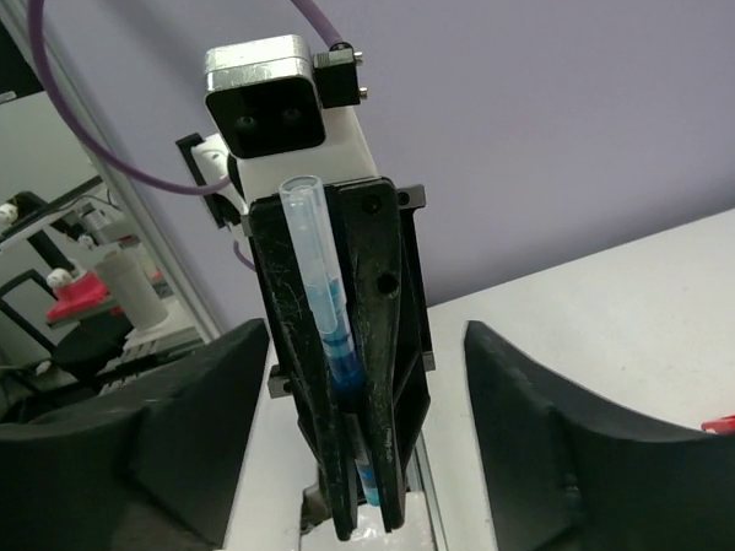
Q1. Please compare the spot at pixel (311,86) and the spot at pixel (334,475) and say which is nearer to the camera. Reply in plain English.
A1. In the comparison between the spot at pixel (311,86) and the spot at pixel (334,475), the closer to the camera is the spot at pixel (334,475).

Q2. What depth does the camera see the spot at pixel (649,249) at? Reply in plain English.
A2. The distance between the lens and the spot at pixel (649,249) is 0.770 m.

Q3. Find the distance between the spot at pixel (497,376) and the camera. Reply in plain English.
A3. Seen from the camera, the spot at pixel (497,376) lies at a depth of 0.105 m.

